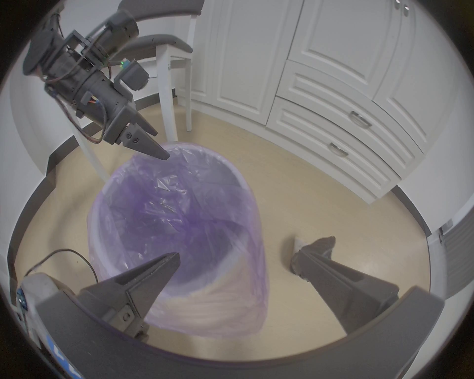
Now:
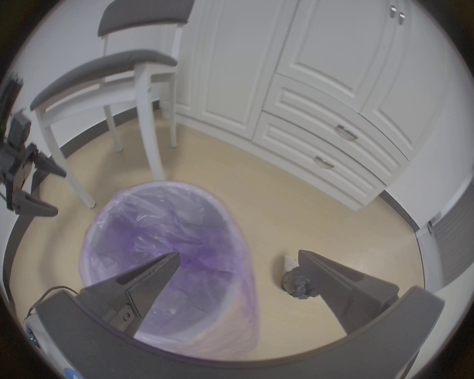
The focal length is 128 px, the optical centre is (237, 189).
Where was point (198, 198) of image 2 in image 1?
[211, 159]
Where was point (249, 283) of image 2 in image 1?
[257, 238]
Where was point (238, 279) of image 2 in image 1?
[246, 231]
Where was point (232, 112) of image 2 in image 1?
[246, 98]
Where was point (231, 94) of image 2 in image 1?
[246, 80]
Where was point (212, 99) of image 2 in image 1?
[227, 86]
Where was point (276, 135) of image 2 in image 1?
[290, 120]
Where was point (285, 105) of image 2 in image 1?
[299, 90]
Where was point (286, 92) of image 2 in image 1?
[300, 78]
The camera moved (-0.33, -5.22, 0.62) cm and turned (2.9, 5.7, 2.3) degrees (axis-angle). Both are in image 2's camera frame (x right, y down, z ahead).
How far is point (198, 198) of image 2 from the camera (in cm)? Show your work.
In image 1: (211, 159)
Lens distortion: small
Corrected for the turn = (211, 159) rotated by (-2.9, -5.7, -2.3) degrees = (197, 166)
Parallax in y = 166 - 198 = -32 px
Pixels from centre = 166 - 189 = -23 px
Depth = (focal length * move down - pixels from centre * move ahead) / parallax = (128 * (-5.22) - (-23) * 0.62) / (-32) = (-668.16 - (-14.26)) / (-32) = -653.9 / (-32) = 20.4 cm
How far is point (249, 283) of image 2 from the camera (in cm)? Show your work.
In image 1: (257, 238)
Lens distortion: too large to triangulate
Depth ≈ 13.7 cm
